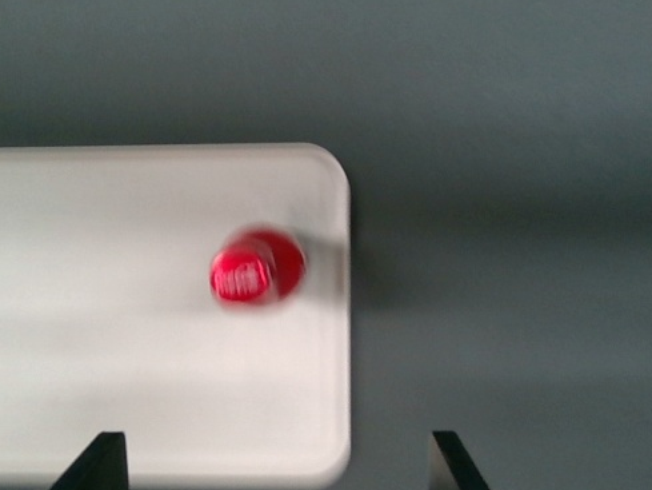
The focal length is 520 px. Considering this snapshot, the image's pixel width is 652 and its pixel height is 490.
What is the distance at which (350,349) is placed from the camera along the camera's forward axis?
1.350 ft

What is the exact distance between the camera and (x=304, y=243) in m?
0.411

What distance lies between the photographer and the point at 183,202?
40.9 cm

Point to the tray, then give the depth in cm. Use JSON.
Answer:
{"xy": [47, 346], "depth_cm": 40.8}

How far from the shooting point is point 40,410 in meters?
0.407

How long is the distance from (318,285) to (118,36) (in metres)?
0.254

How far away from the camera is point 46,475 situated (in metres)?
0.406

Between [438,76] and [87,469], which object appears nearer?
[87,469]

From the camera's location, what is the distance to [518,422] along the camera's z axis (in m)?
0.413

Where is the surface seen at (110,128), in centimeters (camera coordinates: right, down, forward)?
(-17.3, -9.3, 40.8)

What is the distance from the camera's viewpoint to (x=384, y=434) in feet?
1.349

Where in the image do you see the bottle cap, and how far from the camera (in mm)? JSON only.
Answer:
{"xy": [256, 270], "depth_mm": 232}

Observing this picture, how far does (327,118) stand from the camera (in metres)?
0.411

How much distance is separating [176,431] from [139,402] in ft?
0.127

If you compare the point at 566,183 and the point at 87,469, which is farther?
the point at 566,183

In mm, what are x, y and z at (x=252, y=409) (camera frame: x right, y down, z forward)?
(-59, 133, 409)

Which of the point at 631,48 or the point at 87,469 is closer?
the point at 87,469

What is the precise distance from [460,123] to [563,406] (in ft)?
0.791

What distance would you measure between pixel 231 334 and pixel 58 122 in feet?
0.724
